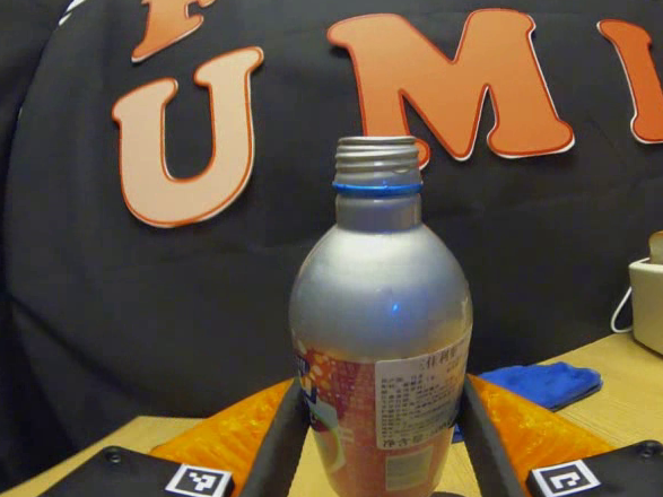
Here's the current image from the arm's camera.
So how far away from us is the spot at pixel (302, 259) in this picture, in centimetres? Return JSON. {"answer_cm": 51.7}
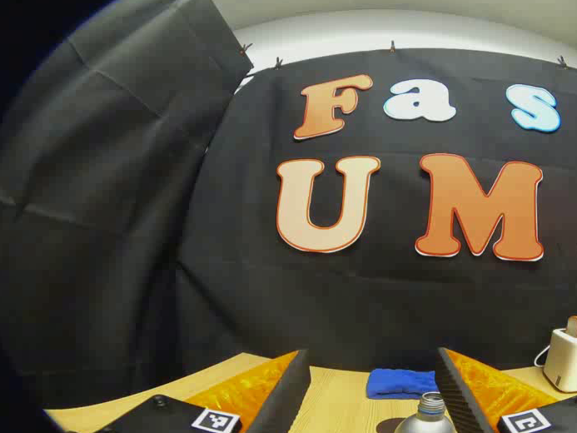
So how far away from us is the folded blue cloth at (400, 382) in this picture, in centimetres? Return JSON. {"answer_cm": 44.7}
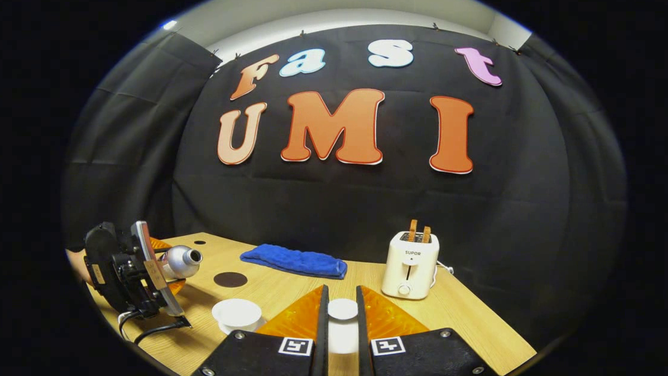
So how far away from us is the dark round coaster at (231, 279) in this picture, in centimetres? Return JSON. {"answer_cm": 41.9}
